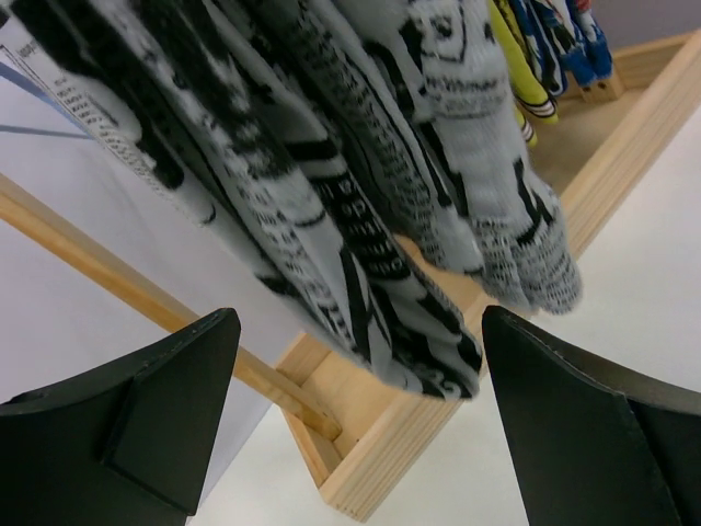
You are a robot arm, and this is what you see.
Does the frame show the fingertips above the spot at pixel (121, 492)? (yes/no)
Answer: Yes.
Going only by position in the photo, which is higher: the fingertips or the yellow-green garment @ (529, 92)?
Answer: The yellow-green garment @ (529, 92) is higher in the photo.
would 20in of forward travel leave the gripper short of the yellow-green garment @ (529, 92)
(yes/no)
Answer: no
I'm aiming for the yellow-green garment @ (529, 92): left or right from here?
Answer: I'd say right.
